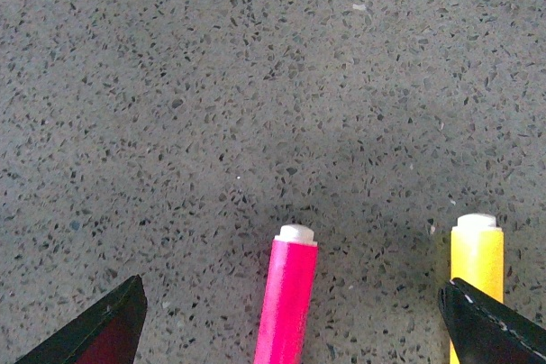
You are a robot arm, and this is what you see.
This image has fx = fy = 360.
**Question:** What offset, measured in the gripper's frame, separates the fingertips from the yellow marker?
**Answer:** right by 6 cm, then up by 0 cm, then forward by 1 cm

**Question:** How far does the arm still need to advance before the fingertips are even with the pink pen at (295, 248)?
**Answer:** 2 cm

